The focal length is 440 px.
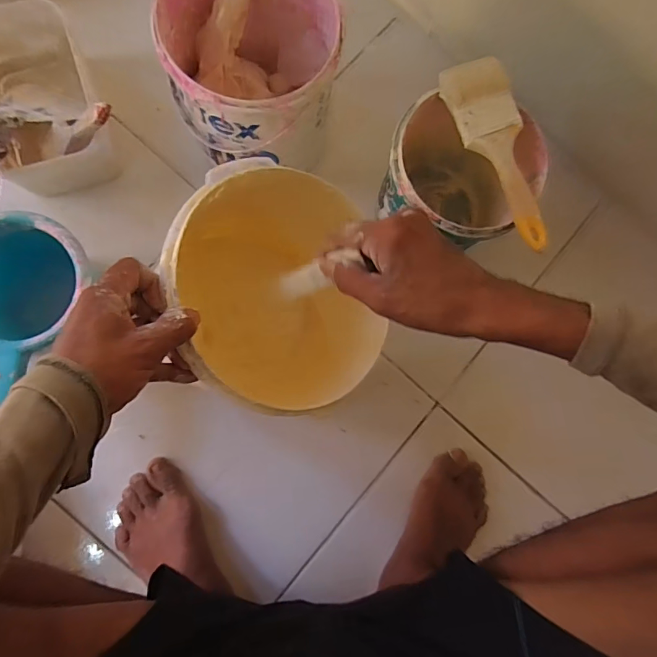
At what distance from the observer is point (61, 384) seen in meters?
0.234

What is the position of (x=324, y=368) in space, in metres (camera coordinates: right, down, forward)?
(-0.005, 0.045, 0.496)

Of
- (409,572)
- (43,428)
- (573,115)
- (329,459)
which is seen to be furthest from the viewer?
(573,115)

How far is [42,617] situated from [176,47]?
1.763 feet

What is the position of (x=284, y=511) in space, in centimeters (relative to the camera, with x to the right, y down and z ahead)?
(-5.7, 23.5, 56.4)

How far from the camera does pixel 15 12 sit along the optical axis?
0.518m

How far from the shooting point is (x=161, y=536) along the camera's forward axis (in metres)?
0.513

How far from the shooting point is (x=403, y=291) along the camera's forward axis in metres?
0.283

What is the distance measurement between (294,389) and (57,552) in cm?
34.8

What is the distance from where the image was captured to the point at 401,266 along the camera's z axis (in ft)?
0.912

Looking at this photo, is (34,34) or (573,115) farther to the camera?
(573,115)

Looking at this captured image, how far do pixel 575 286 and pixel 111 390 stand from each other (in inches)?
32.63

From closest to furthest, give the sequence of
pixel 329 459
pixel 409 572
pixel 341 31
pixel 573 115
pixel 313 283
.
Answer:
pixel 313 283 < pixel 341 31 < pixel 409 572 < pixel 329 459 < pixel 573 115

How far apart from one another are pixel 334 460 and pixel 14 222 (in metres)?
0.452

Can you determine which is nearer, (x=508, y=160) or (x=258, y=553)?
(x=508, y=160)

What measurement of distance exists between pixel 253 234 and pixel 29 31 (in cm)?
39.8

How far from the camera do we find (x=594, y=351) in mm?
255

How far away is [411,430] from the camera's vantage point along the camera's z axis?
0.590 m

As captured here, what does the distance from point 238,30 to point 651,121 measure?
530mm

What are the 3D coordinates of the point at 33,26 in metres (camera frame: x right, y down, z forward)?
(-0.361, -0.370, 0.538)

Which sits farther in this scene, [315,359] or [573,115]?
[573,115]

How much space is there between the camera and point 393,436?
589mm

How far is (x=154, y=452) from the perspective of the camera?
55.3 centimetres
